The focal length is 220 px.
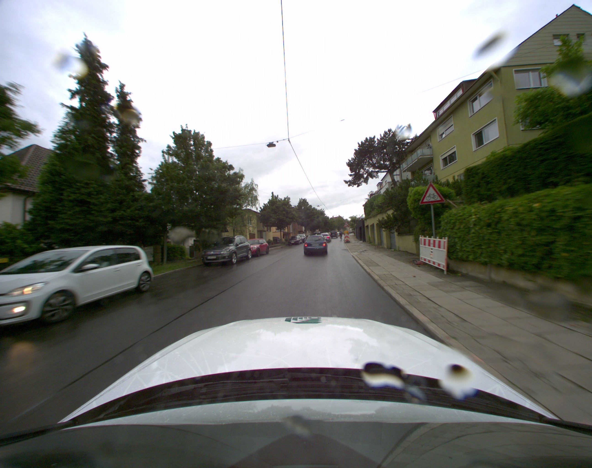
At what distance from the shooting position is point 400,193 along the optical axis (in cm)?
1185

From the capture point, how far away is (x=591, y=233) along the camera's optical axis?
3.33m

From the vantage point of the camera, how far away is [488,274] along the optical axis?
18.2 ft

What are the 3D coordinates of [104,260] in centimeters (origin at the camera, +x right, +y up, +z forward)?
(-497, -69, 564)

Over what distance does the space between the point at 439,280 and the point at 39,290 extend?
8768 mm

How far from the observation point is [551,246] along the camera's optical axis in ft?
12.7

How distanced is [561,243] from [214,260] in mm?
12527

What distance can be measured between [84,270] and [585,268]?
9.25 m

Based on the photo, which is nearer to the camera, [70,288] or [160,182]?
[70,288]

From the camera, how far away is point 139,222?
1232cm

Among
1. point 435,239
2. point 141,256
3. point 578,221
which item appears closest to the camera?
point 578,221

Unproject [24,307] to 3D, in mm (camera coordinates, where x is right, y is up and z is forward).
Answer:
(-4950, -1325, 3976)

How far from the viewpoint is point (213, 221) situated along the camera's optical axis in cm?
1545

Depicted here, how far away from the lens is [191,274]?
31.6 feet

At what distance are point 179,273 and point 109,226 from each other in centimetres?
540

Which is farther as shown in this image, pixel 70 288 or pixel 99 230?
pixel 99 230

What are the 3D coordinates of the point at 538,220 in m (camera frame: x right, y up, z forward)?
(4.37, 0.22, 4.06)

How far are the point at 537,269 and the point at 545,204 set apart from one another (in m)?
1.21

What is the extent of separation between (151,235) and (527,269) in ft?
62.6

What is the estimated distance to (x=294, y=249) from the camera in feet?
67.5

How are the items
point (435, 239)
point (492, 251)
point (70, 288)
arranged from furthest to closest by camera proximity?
point (435, 239) > point (492, 251) > point (70, 288)

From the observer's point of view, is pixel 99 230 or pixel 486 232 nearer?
pixel 486 232

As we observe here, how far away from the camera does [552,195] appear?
12.8ft
